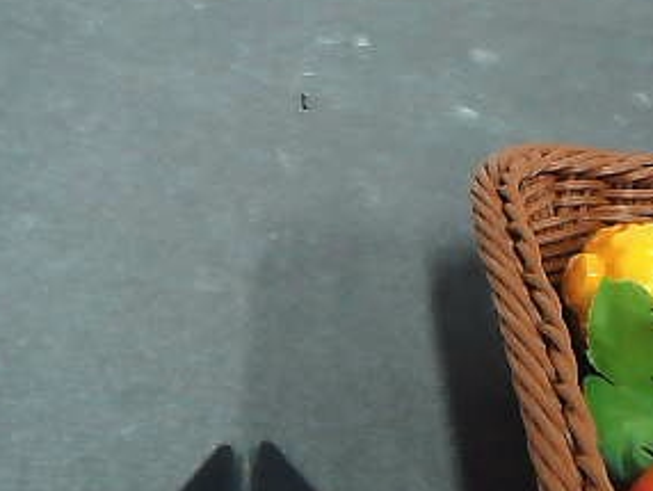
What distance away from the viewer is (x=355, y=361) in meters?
0.34

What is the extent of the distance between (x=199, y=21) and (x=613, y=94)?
220mm

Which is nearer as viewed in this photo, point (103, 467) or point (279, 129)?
point (103, 467)

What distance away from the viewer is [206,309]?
0.35 metres

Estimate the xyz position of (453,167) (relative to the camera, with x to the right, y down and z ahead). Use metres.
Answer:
(0.055, -0.034, 0.455)

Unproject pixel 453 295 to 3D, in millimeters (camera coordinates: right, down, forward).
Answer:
(45, 18, 375)

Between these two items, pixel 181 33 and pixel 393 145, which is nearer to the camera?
pixel 393 145

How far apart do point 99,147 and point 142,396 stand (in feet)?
0.49

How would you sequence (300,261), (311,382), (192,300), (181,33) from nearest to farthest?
(311,382) < (192,300) < (300,261) < (181,33)

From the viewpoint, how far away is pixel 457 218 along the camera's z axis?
0.42 metres

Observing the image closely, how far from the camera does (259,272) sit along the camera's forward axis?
0.37m

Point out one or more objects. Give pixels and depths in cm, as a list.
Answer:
- basket (537, 425): 24.2 cm

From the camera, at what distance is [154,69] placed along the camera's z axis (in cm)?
49.1

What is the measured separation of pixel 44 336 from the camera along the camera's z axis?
322 mm

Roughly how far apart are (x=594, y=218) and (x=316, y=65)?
0.754 ft

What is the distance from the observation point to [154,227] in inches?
15.04

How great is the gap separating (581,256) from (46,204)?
0.19 meters

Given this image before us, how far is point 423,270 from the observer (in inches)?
15.20
